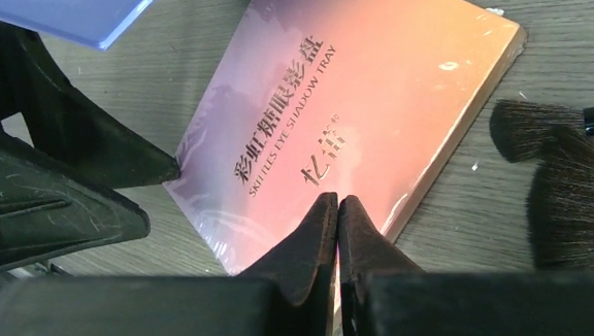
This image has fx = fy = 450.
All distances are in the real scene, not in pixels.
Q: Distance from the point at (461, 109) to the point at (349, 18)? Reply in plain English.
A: Approximately 7.5 centimetres.
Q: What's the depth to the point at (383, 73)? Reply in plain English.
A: It's about 19.3 centimetres away.
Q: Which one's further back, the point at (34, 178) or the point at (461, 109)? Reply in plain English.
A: the point at (34, 178)
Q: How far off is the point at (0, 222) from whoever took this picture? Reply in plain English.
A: The camera is 21.0 centimetres from the point at (0, 222).
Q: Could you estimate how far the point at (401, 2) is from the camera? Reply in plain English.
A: Its depth is about 19.1 centimetres.
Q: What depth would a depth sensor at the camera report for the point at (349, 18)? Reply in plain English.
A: Approximately 21.0 centimetres.
